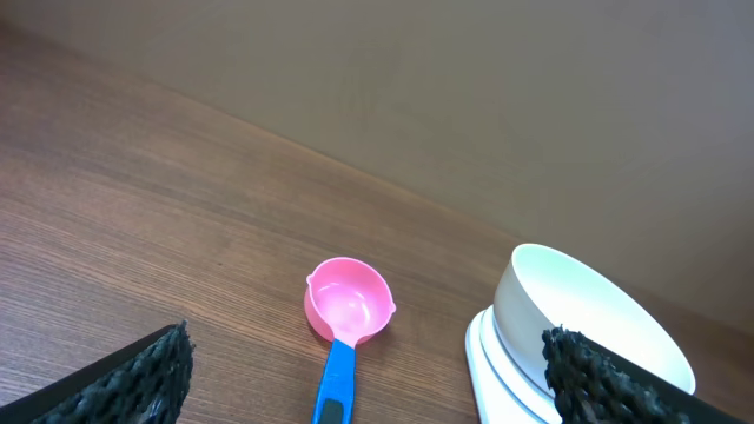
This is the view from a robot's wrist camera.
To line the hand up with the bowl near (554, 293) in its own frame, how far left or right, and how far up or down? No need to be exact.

19 centimeters right, 18 centimeters down

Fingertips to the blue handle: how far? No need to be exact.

18 centimeters

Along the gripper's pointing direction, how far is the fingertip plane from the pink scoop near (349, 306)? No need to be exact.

20 centimeters

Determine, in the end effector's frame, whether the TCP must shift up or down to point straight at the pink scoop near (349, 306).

down

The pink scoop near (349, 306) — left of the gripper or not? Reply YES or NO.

YES

